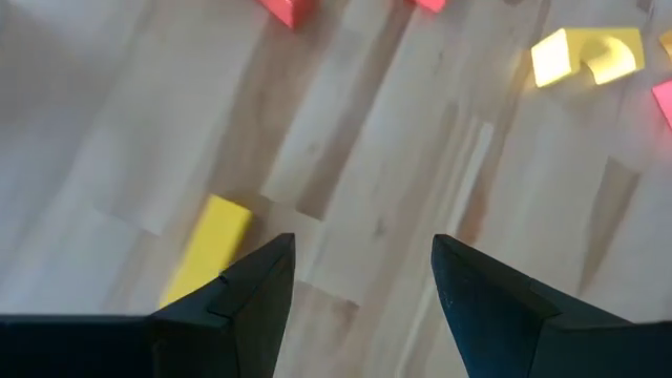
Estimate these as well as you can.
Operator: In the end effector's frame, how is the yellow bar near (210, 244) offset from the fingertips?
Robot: 3.3 in to the left, 1.6 in down and 3.1 in forward
